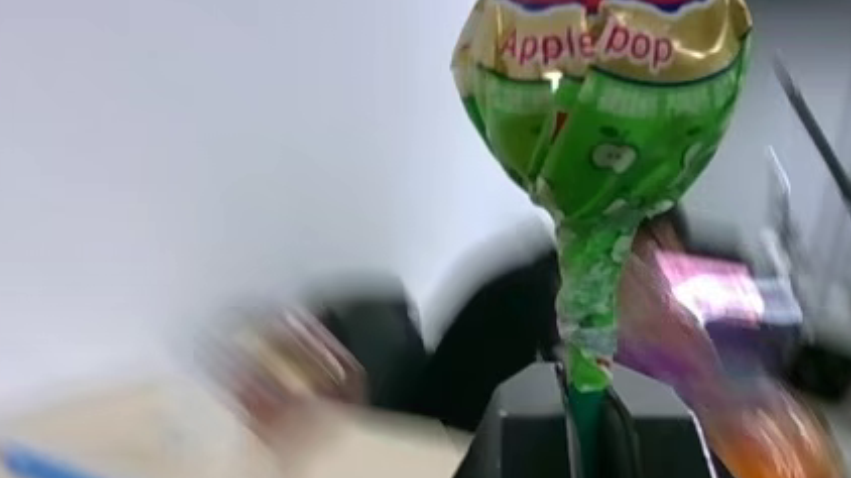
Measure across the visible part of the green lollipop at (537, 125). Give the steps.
Physical span ≈ 3.2 cm
Endpoints: (456, 87), (684, 194)
Span in pixels = √((684 - 456)² + (194 - 87)²) = 252 px
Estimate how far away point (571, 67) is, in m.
0.086
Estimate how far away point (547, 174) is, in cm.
9.0
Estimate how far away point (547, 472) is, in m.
0.069
